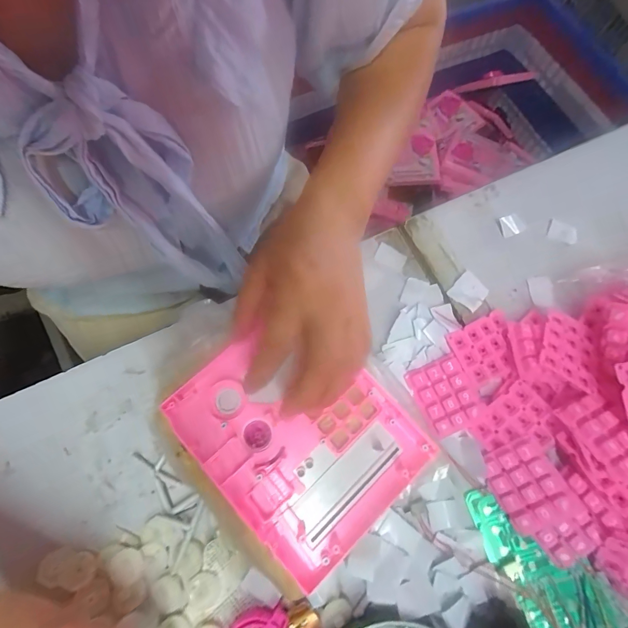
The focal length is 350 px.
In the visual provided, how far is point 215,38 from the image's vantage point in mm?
181

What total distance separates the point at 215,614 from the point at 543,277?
0.391 metres

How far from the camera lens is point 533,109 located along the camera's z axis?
3.267 ft

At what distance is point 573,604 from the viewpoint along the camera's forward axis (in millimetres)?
253

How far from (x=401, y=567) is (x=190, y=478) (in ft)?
0.556

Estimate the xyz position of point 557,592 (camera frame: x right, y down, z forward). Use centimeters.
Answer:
(18.0, 20.7, 25.7)

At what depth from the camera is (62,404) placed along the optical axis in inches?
11.39

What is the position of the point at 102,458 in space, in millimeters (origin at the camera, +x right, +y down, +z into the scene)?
(-171, 117, 281)

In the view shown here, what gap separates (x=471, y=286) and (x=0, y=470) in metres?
0.425

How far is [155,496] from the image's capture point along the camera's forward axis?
273mm

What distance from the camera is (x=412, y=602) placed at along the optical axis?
0.246 meters

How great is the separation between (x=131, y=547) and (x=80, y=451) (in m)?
0.085

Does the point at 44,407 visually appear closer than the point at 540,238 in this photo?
Yes

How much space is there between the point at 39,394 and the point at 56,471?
0.064 meters

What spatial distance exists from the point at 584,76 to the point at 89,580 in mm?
1275

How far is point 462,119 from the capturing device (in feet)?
2.994

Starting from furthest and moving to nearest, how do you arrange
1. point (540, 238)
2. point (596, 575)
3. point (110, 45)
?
point (540, 238), point (596, 575), point (110, 45)

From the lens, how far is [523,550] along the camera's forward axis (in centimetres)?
26.6

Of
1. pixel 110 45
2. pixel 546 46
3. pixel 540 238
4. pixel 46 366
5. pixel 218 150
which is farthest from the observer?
pixel 546 46

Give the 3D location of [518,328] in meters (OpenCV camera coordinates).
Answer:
(0.171, 0.012, 0.289)

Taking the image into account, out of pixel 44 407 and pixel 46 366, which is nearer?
pixel 44 407

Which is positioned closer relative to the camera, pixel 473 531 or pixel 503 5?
pixel 473 531

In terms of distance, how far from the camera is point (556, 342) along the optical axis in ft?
0.923
